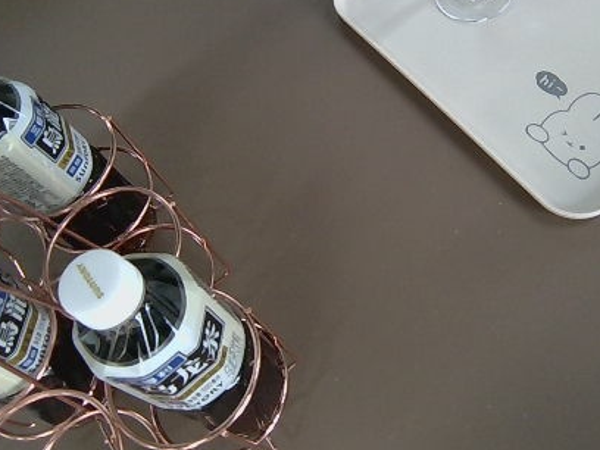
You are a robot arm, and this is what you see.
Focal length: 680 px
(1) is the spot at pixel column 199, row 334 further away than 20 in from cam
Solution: No
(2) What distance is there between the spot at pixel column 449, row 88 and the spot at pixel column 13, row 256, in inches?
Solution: It's about 15.0 in.
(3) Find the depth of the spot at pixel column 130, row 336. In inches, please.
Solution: Roughly 11.9 in.
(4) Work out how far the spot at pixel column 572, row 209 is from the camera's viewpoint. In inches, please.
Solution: 18.5 in or so.
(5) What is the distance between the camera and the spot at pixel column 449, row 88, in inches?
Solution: Approximately 20.9 in.
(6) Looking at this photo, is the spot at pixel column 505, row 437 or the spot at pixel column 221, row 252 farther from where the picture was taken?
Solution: That's the spot at pixel column 221, row 252.
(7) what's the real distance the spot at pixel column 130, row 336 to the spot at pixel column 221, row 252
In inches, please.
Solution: It's about 9.4 in.
